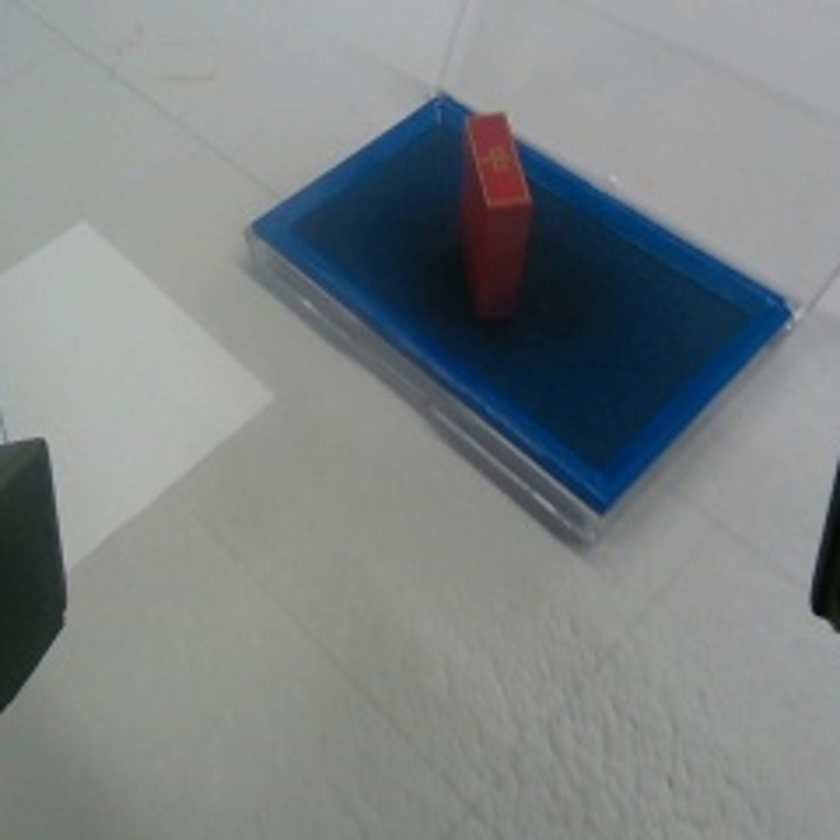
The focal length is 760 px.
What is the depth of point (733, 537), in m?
0.19
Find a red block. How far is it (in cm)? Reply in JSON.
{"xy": [495, 183], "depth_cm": 17.4}
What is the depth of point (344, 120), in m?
0.28
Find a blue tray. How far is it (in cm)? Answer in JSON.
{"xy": [642, 323], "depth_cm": 20.5}
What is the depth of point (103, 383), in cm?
22.5
